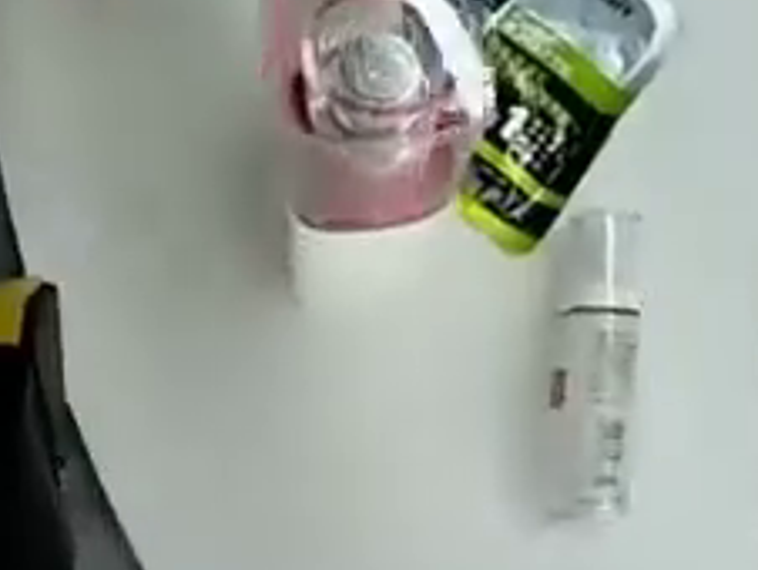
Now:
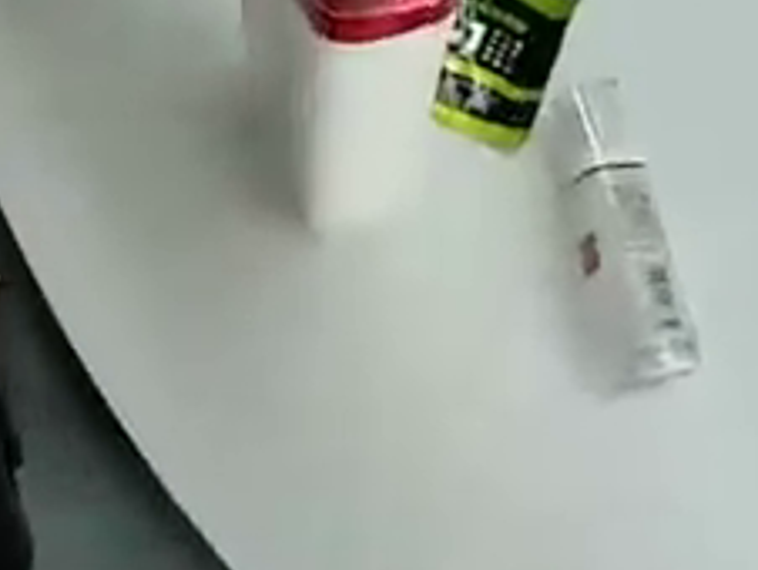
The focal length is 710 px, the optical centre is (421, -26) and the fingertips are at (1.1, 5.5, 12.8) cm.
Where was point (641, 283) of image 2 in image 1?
[596, 437]
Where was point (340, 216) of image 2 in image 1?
[330, 297]
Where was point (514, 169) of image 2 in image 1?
[517, 274]
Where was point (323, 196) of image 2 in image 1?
[311, 284]
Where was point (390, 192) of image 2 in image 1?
[383, 290]
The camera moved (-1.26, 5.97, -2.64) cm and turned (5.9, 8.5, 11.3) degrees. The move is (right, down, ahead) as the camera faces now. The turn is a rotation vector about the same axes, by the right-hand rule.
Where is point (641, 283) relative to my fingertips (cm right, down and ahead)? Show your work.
Match in image 1: (596, 437)
Lens distortion: too large to triangulate
Depth: about 21.7 cm
Right of the camera: about 7.5 cm
Down from the camera: about 10.6 cm
Offset = (right, down, depth) - fingertips = (7.5, 10.6, 21.7) - (1.1, 5.5, 12.8) = (6.4, 5.1, 8.9) cm
If I closed now, would that point be between the fingertips? no
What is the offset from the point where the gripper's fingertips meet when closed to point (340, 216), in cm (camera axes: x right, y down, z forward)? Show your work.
Match in image 1: (330, 297)
Lens distortion: too large to triangulate
Depth: about 24.1 cm
Right of the camera: about -2.9 cm
Down from the camera: about 8.6 cm
Offset = (right, down, depth) - fingertips = (-2.9, 8.6, 24.1) - (1.1, 5.5, 12.8) = (-4.0, 3.1, 11.3) cm
If I closed now, would that point be between the fingertips? no
